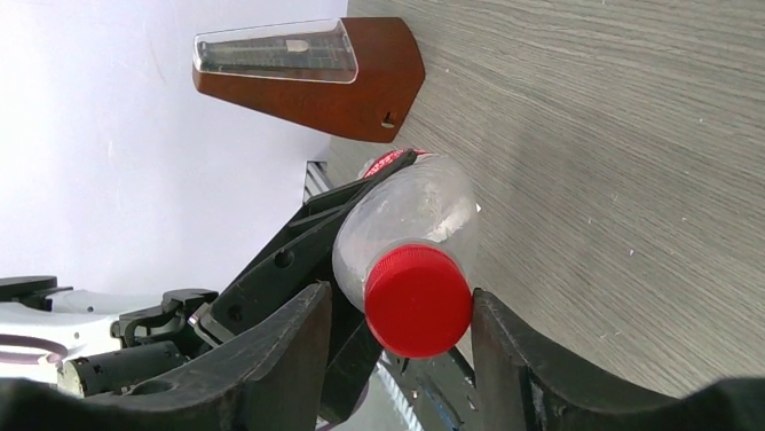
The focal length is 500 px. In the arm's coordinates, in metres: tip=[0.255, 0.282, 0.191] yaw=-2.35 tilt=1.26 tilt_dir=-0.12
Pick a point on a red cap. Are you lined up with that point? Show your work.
Red cap: at (417, 289)
Spot straight below the gripper: (733, 272)
Gap right in the image ≈ 0.013 m (measured parallel to the ground, though from here the point appears left of the landing spot)
Gap up in the image ≈ 0.003 m
Image right, in the arm's axes = (cos(yaw), sin(yaw)) = (cos(-2.35), sin(-2.35)) = (-0.703, -0.711)
Image up, in the arm's axes = (-sin(yaw), cos(yaw)) = (0.711, -0.703)
Move = gap right × image right + gap up × image up = 0.013 × (-0.703, -0.711) + 0.003 × (0.711, -0.703) = (-0.007, -0.011) m
New position = tip + move = (0.255, 0.282) + (-0.007, -0.011) = (0.248, 0.271) m
Length of the move = √((-0.007)² + (-0.011)²) = 0.013 m
Lined up (within 0.02 m)? 0.013 < 0.02, so yes
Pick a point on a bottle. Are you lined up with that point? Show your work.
Bottle: at (403, 255)
Spot straight below the gripper: (733, 272)
Gap right in the image ≈ 0.009 m (measured parallel to the ground, though from here the point appears left of the landing spot)
Gap up in the image ≈ 0.013 m
Image right, in the arm's axes = (cos(yaw), sin(yaw)) = (cos(-2.35), sin(-2.35)) = (-0.703, -0.711)
Image up, in the arm's axes = (-sin(yaw), cos(yaw)) = (0.711, -0.703)
Move = gap right × image right + gap up × image up = 0.009 × (-0.703, -0.711) + 0.013 × (0.711, -0.703) = (0.003, -0.016) m
New position = tip + move = (0.255, 0.282) + (0.003, -0.016) = (0.258, 0.266) m
Length of the move = √(0.003² + (-0.016)²) = 0.016 m
Lined up (within 0.02 m)? 0.016 < 0.02, so yes
